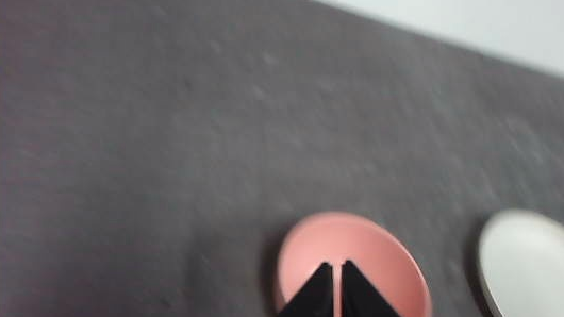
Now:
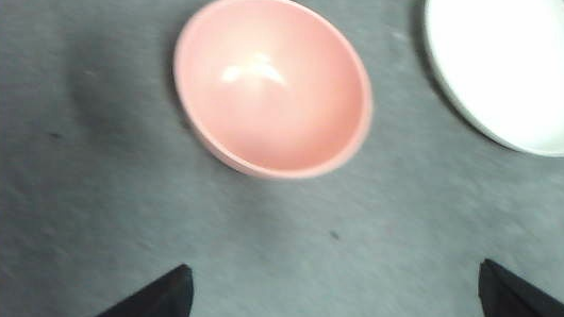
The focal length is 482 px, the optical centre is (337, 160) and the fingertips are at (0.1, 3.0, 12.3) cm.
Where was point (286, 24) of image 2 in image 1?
[368, 242]
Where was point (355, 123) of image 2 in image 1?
out of view
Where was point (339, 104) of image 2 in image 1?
[405, 311]
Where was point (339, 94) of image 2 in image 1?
[406, 302]
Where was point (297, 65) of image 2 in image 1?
[374, 274]
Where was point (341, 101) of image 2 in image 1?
[406, 308]
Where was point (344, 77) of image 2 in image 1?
[410, 289]
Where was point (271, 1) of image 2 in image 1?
[359, 222]
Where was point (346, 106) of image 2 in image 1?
[409, 313]
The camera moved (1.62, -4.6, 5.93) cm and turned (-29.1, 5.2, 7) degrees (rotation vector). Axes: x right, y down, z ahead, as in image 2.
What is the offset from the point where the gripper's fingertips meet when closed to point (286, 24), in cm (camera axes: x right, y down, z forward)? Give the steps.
In image 1: (368, 242)
Lens distortion: small
Without the rotation = (368, 242) rotated by (29.1, -5.2, -7) degrees = (318, -12)
Disparity in y = -12 - 24 = -36 px
Pixels from centre = -12 - 160 = -172 px
Depth = (focal length * move down - pixels from centre * move ahead) / disparity = (482 * (-4.6) - (-172) * 5.93) / (-36) = (-2217.2 - (-1019.96)) / (-36) = -1197.24 / (-36) = 33.3 cm
Right of the camera = (x - centre x) * depth / focal length = (286 - 337) * 33.3 / 482 = -3.5 cm
Down from the camera = (y - centre y) * depth / focal length = (24 - 160) * 33.3 / 482 = -9.4 cm
Offset = (right, down, depth) - fingertips = (-3.5, -9.4, 33.3) - (0.1, 3.0, 12.3) = (-3.6, -12.4, 21.0) cm
Is that point where the fingertips would close? no
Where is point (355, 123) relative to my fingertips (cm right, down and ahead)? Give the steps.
In image 1: out of view, so can't triangulate
Depth by eye ≈ 32.1 cm
Right of the camera = (x - centre x) * depth / focal length = (355 - 337) * 32.1 / 482 = 1.2 cm
Down from the camera = (y - centre y) * depth / focal length = (123 - 160) * 32.1 / 482 = -2.5 cm
Offset = (right, down, depth) - fingertips = (1.2, -2.5, 32.1) - (0.1, 3.0, 12.3) = (1.1, -5.5, 19.8) cm
Is that point where the fingertips would close? no
